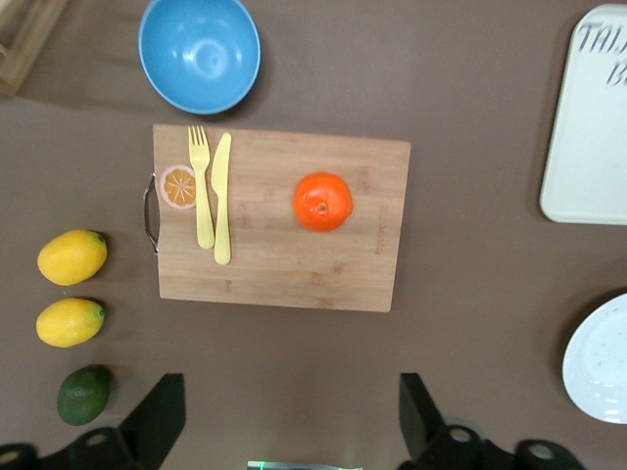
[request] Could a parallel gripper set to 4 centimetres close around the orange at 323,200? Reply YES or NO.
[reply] NO.
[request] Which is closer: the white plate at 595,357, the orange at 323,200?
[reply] The orange.
